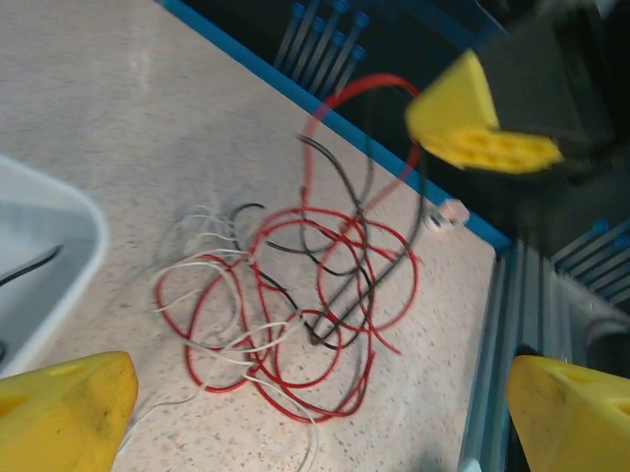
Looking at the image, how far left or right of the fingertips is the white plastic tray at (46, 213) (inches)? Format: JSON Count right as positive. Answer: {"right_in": -7}
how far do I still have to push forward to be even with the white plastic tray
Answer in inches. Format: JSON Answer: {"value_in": 7}
